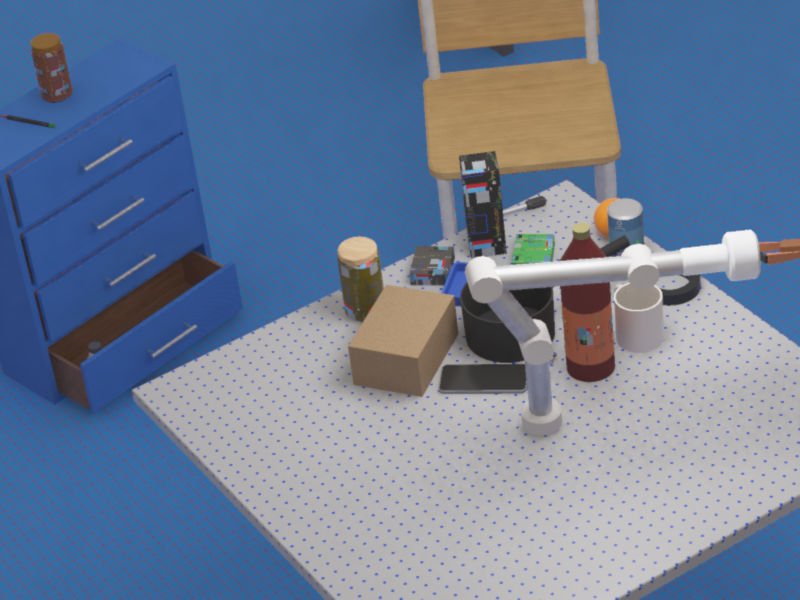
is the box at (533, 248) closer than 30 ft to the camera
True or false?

true

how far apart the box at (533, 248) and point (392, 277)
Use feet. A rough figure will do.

My estimate is 1 ft.

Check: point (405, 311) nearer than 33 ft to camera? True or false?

true

